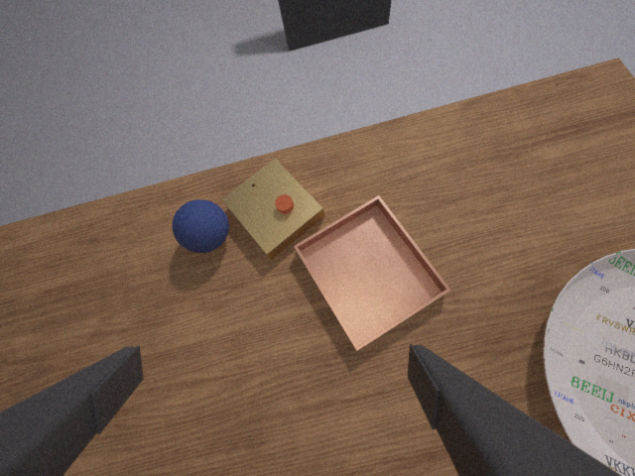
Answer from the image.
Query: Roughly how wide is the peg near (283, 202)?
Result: 2.2 centimetres.
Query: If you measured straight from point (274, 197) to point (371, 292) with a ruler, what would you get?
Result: 17.0 centimetres.
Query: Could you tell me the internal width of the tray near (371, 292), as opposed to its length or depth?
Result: 11.7 centimetres.
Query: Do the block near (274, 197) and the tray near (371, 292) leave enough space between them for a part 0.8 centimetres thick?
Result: Yes.
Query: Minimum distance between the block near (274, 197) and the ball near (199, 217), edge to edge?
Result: 0.7 centimetres.
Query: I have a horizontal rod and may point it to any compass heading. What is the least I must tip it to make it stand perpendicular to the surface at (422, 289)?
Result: 90 degrees.
